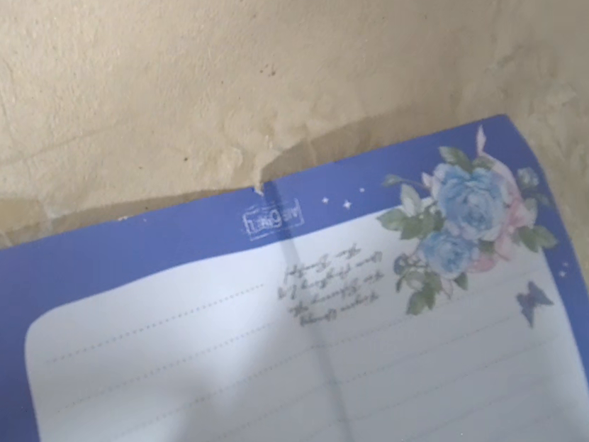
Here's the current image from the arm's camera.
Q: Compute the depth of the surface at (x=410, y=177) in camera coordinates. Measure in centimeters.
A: 15.0 cm.
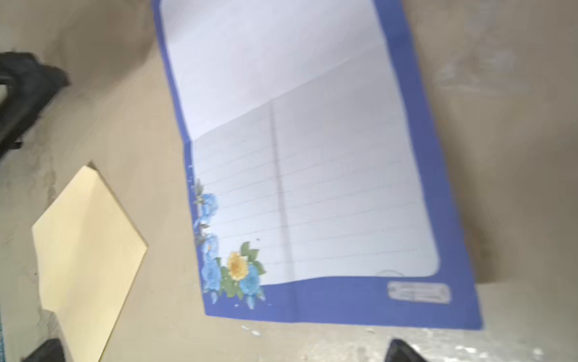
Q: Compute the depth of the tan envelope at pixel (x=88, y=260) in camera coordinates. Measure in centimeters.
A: 34.9 cm.
